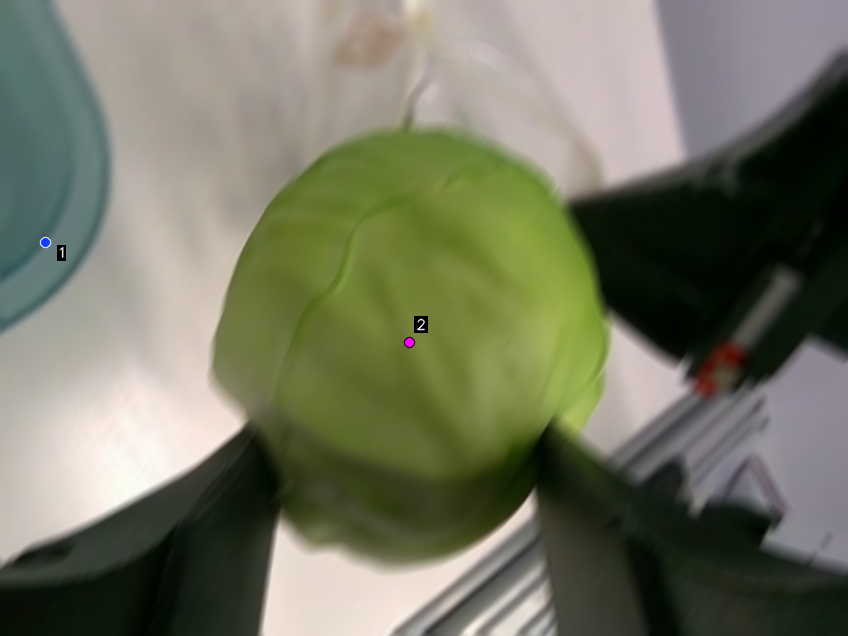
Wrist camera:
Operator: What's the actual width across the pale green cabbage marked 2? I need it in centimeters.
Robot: 8.3
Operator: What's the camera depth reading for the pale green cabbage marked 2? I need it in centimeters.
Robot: 11.7
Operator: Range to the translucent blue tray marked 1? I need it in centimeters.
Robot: 25.6
